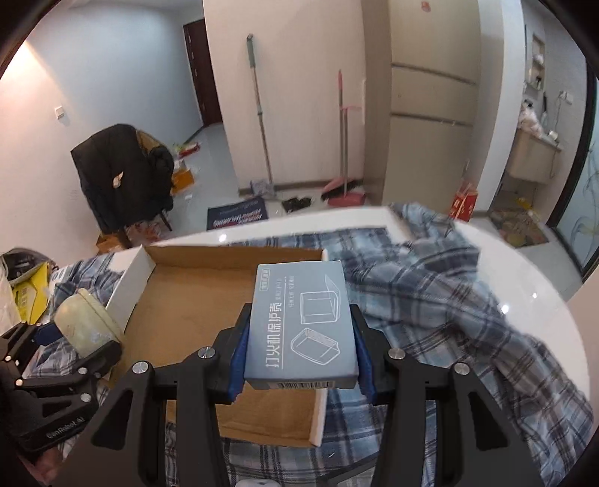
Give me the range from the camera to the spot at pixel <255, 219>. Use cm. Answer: 148.1
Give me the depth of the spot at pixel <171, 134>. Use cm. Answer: 255.4
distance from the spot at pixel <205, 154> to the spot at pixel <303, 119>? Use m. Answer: 1.741
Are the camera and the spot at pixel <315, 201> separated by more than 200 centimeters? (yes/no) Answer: no
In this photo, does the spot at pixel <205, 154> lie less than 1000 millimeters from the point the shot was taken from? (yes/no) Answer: no
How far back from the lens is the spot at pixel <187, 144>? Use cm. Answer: 284.8
